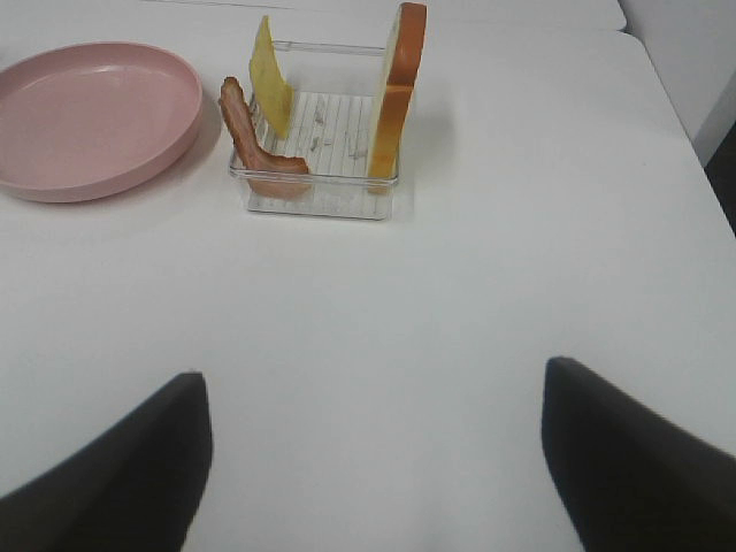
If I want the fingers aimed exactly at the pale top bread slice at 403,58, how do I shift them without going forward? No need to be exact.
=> Right 3cm, then up 6cm
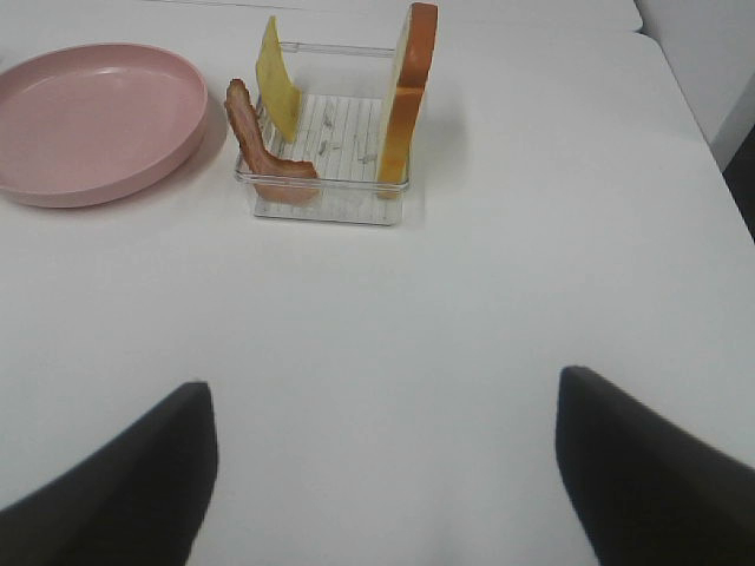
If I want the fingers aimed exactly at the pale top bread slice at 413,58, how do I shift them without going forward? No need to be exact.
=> Right 3cm, then up 6cm
